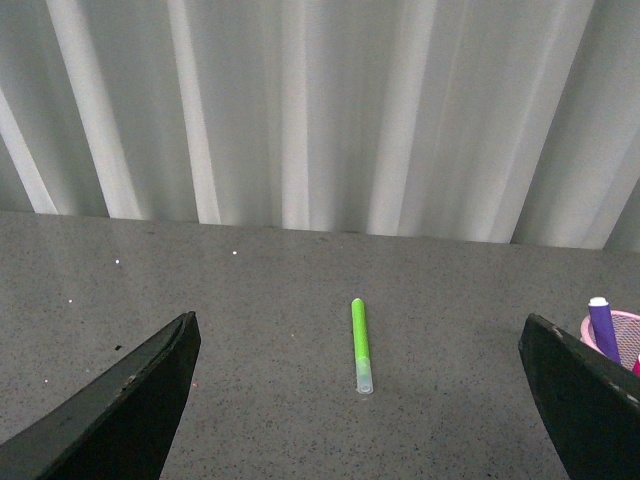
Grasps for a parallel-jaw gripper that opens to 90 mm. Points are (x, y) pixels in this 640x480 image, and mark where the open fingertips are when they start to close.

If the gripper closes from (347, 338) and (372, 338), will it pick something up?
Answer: Yes

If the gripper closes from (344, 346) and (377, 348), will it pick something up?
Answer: Yes

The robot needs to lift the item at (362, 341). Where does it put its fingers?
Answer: [[343, 339], [376, 340]]

